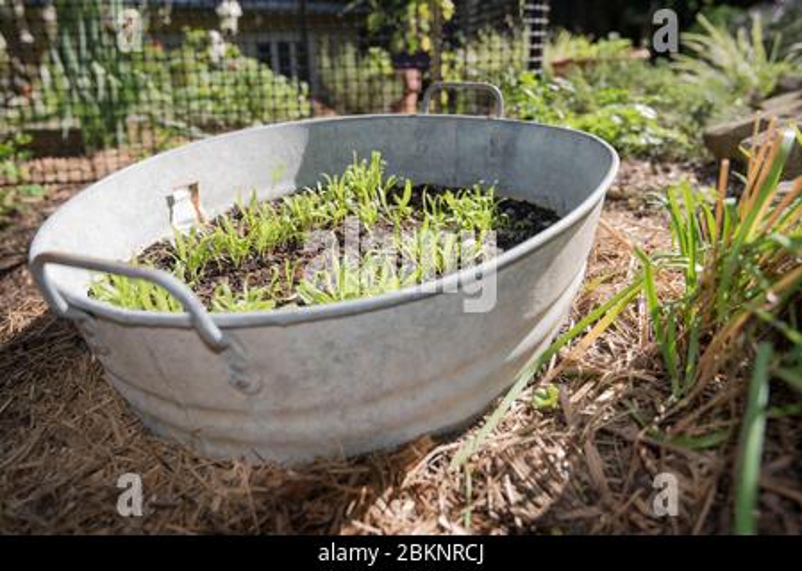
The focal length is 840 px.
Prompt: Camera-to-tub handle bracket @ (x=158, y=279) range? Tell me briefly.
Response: Around 76.8 cm.

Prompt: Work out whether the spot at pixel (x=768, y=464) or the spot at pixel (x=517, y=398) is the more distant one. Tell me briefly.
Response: Looks like the spot at pixel (x=517, y=398).

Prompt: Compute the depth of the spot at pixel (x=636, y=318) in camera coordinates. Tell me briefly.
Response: 112.7 cm, roughly.

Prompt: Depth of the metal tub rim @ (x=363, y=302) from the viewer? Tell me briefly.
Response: Around 77.7 cm.

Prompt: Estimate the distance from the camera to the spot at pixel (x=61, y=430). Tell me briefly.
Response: Somewhere near 105.0 cm.

